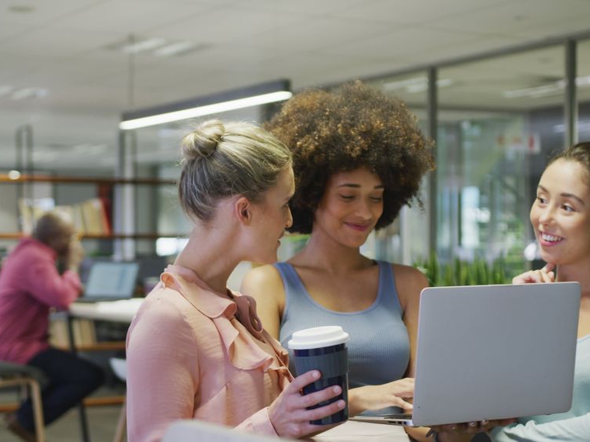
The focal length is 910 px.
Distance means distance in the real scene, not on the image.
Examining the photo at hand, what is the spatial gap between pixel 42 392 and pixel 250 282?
360 cm

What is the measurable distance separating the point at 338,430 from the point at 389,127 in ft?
2.85

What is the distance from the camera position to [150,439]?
1369mm

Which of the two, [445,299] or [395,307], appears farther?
[395,307]

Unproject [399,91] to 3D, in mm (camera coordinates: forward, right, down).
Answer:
(6753, 779, -964)

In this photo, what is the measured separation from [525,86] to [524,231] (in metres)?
0.94

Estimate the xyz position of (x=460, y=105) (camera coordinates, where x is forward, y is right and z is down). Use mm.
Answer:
(6319, 1159, -806)

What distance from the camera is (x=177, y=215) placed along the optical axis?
16032 mm

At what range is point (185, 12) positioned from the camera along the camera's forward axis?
6.06 meters

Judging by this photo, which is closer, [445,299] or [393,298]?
[445,299]

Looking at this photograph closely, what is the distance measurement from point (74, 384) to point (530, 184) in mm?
3047

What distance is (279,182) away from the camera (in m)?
1.55

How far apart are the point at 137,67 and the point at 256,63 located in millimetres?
1088

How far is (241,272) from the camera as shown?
386 cm

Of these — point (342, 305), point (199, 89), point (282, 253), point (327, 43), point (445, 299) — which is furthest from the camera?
point (199, 89)

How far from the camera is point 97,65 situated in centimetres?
806

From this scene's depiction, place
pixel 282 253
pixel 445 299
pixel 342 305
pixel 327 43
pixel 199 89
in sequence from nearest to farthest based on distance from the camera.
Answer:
pixel 445 299 → pixel 342 305 → pixel 282 253 → pixel 327 43 → pixel 199 89

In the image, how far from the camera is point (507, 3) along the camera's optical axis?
18.8ft

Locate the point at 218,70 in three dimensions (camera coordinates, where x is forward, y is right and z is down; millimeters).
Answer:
(8330, -698, -1374)

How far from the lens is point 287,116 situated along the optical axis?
87.0 inches

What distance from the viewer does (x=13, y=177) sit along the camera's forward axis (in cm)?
738

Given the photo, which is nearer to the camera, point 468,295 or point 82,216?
point 468,295

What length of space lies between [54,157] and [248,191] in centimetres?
1607
